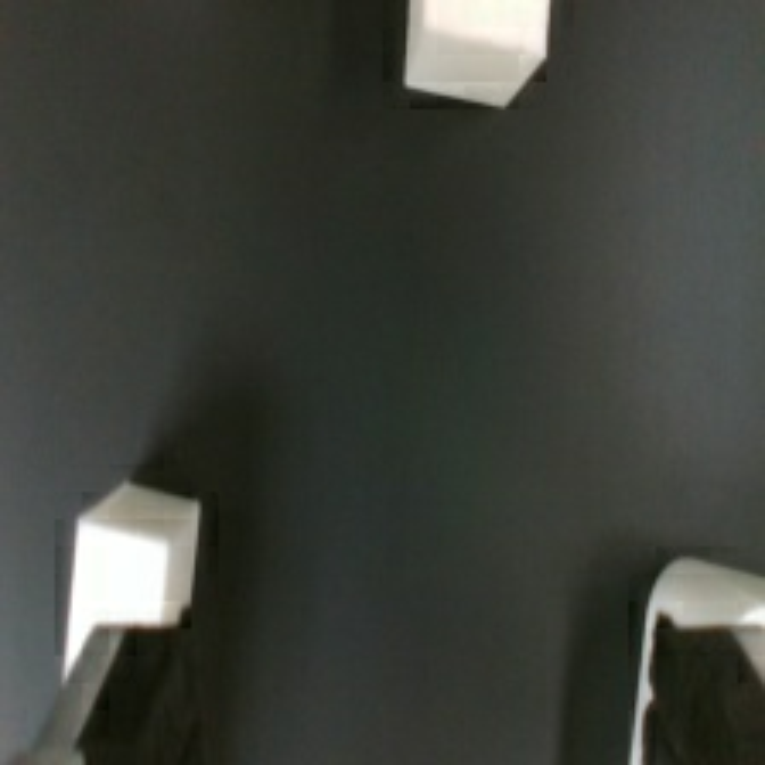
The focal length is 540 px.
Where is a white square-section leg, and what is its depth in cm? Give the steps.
Pixel: (483, 52)
Opposite edges: (408, 52), (544, 52)
Size in the image = 544 - 408 = 136 px
Physical size: about 3.5 cm
Depth = focal length * physical size / size in the image = 540 * 3.5 / 136 = 13.9 cm
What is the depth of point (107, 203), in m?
0.151
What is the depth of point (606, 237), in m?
0.167
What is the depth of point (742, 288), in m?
0.172
